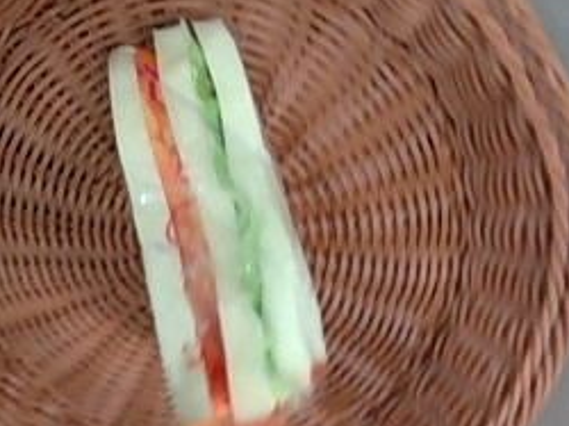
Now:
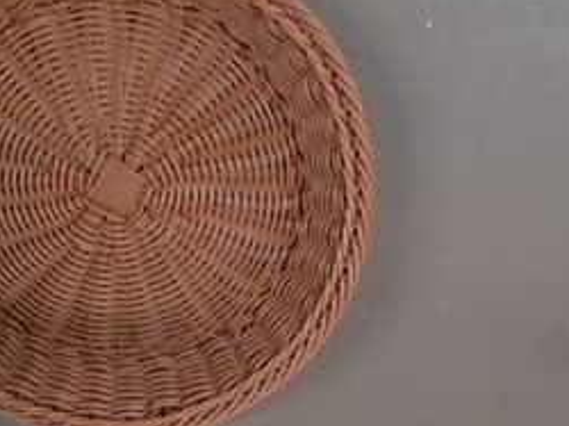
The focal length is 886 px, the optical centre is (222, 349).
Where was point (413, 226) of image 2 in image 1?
[548, 418]
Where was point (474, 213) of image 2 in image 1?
out of view
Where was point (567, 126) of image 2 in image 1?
out of view
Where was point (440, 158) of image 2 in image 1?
out of view
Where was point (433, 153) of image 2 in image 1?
out of view
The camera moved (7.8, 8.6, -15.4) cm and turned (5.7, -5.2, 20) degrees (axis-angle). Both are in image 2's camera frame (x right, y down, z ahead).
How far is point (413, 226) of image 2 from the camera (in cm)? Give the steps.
In image 1: (548, 418)
Lens distortion: small
With the camera's turn undone = (548, 418) rotated by (-5.7, 5.2, -20) degrees = (663, 374)
Disparity in x = 663 − 413 = 250 px
Pixels from centre = 663 − 222 = 441 px
Depth = (focal length × move right − pixels from centre × move ahead) / disparity = (886 × 7.8 − 441 × (-15.4)) / 250 = (6910.8 − (-6791.4)) / 250 = 13702.2 / 250 = 54.8 cm
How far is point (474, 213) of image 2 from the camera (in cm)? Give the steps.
In image 1: out of view, so can't triangulate
Estimated depth ≈ 53.9 cm
